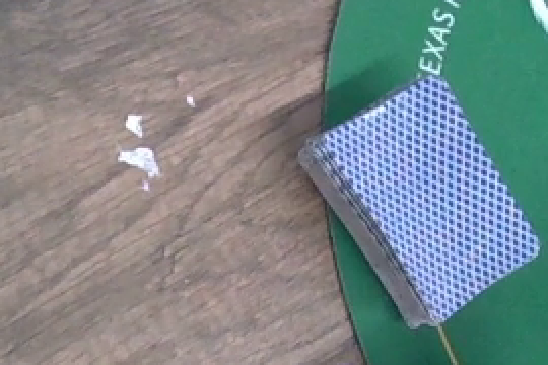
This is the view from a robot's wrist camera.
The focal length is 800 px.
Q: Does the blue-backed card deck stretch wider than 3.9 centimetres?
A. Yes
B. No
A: A
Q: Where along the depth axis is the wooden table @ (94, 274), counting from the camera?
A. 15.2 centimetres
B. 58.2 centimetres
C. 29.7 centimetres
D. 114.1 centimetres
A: C
